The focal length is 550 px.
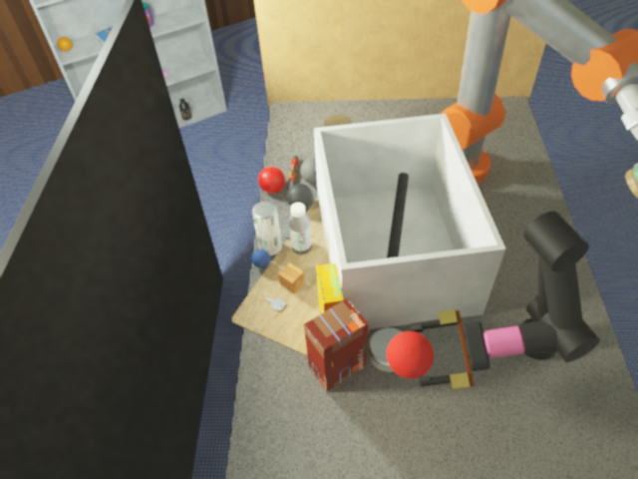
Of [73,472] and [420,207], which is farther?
[420,207]

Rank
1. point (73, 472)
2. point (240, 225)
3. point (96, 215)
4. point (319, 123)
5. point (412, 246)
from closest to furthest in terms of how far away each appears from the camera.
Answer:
point (73, 472), point (96, 215), point (412, 246), point (319, 123), point (240, 225)

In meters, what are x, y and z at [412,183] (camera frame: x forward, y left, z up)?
(1.391, -0.235, 0.142)

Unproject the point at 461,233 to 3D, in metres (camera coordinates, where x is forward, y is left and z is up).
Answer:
(1.204, -0.311, 0.014)

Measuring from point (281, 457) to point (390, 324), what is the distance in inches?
13.43

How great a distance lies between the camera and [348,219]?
1.35 metres

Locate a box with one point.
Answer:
[336,343]

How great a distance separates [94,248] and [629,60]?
113.2 cm

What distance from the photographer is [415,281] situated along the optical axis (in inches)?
40.83

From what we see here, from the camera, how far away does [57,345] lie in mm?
1006

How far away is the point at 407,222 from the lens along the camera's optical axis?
4.375 ft

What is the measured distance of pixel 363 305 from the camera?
42.42 inches

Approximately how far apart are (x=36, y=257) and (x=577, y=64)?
1084mm

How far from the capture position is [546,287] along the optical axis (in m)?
0.84

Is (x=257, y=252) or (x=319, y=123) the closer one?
(x=257, y=252)

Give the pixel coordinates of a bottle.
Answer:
[299, 230]

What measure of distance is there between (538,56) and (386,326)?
92.9 centimetres

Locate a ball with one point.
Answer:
[309,171]

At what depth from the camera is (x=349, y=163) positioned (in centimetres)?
131.3

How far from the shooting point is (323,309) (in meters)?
1.02
